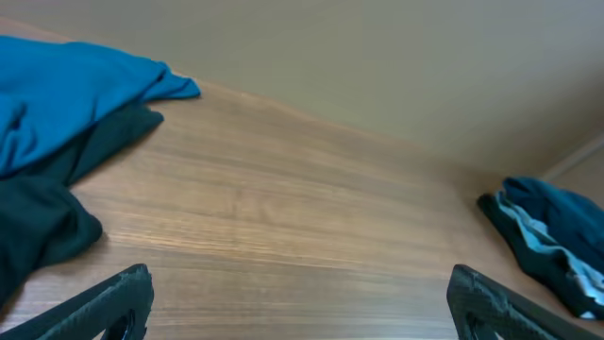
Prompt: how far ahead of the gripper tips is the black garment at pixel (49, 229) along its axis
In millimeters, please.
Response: Estimated 113mm.

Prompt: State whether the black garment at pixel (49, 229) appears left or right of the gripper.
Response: Hmm, left.

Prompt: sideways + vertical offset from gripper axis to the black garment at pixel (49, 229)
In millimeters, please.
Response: Move the gripper 189mm to the left and 67mm down.

